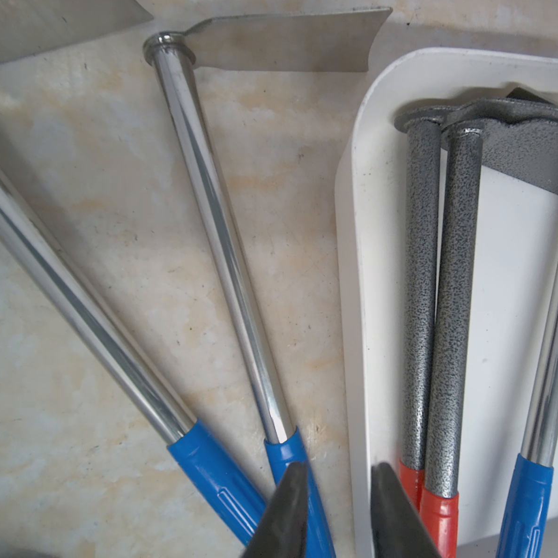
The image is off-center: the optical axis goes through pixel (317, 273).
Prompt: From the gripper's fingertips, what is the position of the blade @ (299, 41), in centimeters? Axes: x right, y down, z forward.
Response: (-1.6, -18.9, 9.5)

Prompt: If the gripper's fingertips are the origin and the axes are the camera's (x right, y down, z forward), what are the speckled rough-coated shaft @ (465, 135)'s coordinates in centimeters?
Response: (9.1, -14.2, 11.0)

